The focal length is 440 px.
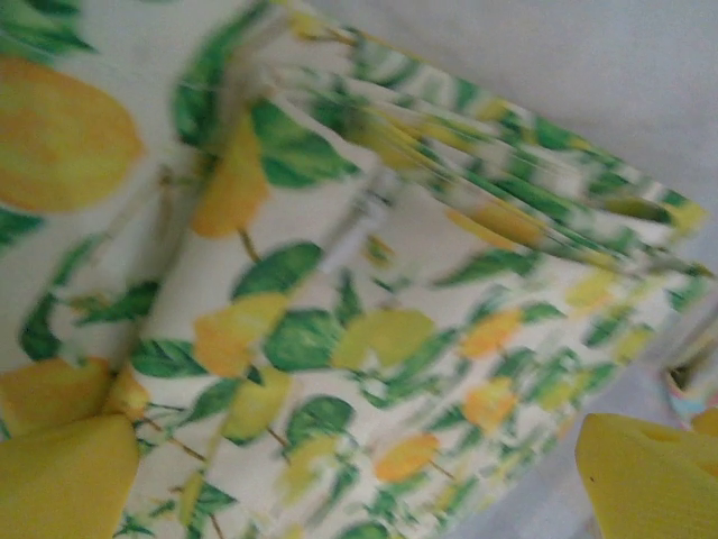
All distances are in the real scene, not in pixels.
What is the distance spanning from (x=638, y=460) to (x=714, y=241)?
0.27m

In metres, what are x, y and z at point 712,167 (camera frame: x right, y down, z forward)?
(0.175, -0.050, 0.212)

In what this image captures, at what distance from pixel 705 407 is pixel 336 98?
0.49 metres

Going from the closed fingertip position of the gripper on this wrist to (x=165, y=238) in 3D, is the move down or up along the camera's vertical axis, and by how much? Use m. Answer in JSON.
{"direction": "up", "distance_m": 0.041}

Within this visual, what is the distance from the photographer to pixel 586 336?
165mm

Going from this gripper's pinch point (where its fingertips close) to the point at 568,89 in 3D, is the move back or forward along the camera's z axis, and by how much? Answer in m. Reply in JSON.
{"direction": "forward", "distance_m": 0.037}

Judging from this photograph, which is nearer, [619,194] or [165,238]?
[165,238]

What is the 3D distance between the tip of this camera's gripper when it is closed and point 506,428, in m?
0.11

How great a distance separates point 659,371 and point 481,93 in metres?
0.37

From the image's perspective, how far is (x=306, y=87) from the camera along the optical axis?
0.09 meters

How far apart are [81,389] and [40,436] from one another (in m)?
0.01

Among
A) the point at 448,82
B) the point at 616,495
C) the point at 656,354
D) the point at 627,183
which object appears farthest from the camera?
the point at 656,354

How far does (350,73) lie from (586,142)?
0.295 ft

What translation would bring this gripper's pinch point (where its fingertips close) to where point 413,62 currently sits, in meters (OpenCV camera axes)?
(0.013, -0.082, 0.005)

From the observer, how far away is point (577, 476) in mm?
419

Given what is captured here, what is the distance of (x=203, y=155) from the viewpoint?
0.08m

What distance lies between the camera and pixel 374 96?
0.312 ft

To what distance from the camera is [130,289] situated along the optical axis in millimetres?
86

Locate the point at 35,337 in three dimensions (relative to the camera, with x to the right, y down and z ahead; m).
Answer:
(-0.059, 0.012, 0.081)

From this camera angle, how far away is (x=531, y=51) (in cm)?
11.4

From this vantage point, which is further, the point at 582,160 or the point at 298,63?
the point at 582,160

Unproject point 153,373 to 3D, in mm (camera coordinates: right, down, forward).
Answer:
(-40, 20, 87)

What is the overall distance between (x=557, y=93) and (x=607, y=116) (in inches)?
1.25

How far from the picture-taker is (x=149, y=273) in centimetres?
8.6

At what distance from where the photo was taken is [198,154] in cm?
8.0

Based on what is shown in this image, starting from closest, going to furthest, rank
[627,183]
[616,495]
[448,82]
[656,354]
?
1. [616,495]
2. [448,82]
3. [627,183]
4. [656,354]

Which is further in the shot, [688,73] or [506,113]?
[688,73]
